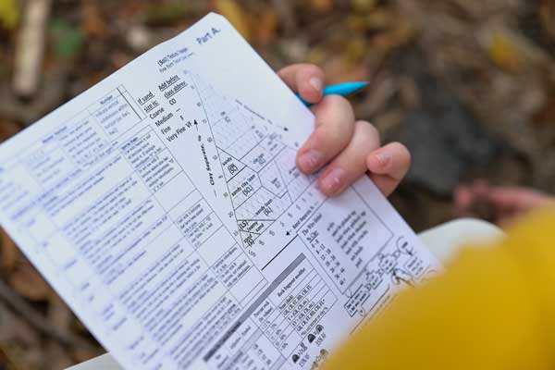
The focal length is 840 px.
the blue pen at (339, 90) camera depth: 46.7 cm
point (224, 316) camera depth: 38.6 cm
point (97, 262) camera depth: 36.6 cm
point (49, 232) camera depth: 36.1 cm
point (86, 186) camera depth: 37.2 cm
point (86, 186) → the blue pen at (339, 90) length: 16.1 cm
